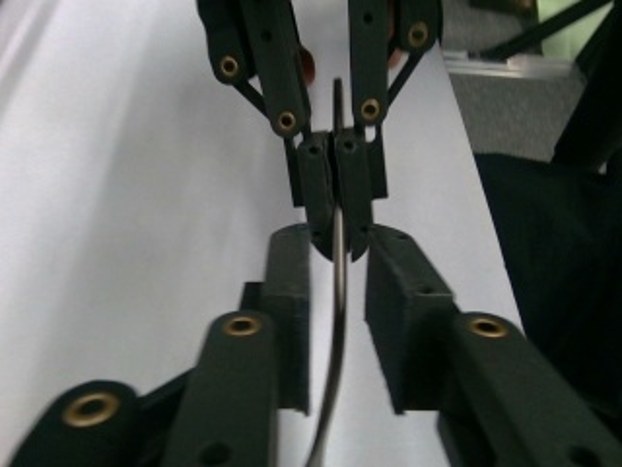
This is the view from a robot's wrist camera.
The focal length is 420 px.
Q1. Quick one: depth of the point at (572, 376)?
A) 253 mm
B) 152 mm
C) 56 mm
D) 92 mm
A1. A

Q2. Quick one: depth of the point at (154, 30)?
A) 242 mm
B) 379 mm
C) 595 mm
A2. A

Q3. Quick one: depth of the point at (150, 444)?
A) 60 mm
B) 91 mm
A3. A

